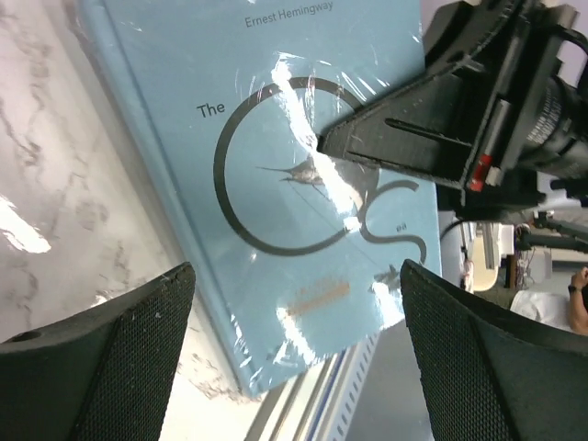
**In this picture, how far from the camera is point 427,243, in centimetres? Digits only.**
22.9

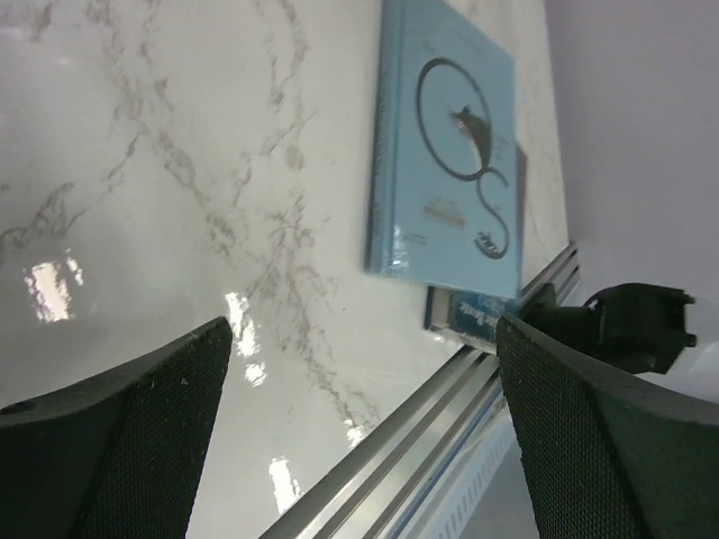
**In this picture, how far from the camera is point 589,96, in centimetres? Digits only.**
68.3

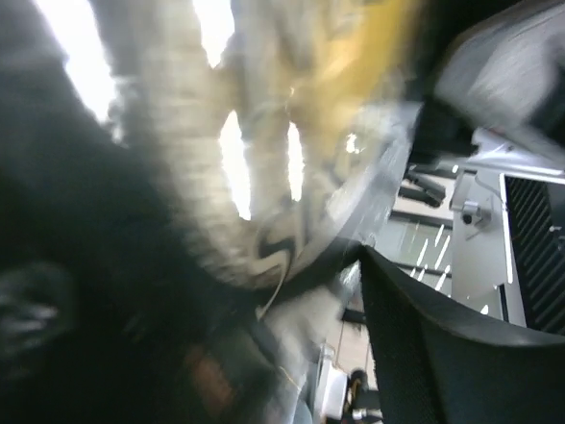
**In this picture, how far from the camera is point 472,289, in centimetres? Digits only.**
95.0

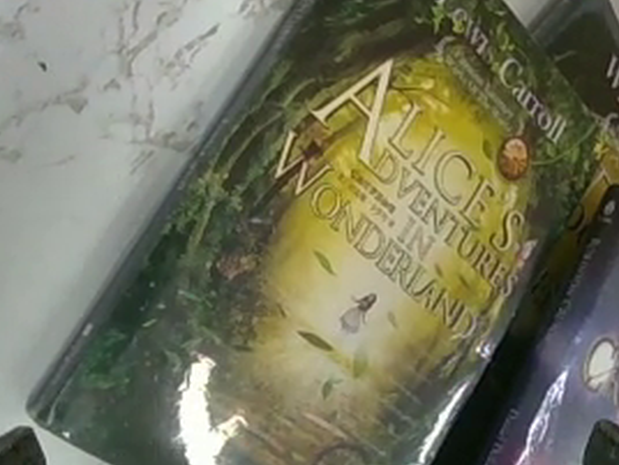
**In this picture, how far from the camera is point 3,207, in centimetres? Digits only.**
25.7

